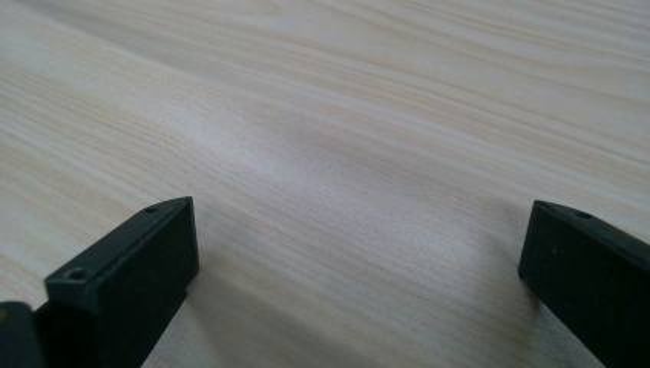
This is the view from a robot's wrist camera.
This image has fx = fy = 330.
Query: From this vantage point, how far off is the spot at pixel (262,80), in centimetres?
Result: About 15.8 centimetres.
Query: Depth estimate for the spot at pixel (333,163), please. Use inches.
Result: About 5.5 inches.
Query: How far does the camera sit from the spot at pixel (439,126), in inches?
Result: About 5.7 inches.
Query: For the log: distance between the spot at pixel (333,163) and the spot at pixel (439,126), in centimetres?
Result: About 4.9 centimetres.
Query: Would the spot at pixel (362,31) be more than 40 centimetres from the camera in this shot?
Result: No.
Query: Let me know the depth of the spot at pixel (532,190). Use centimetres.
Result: About 13.1 centimetres.
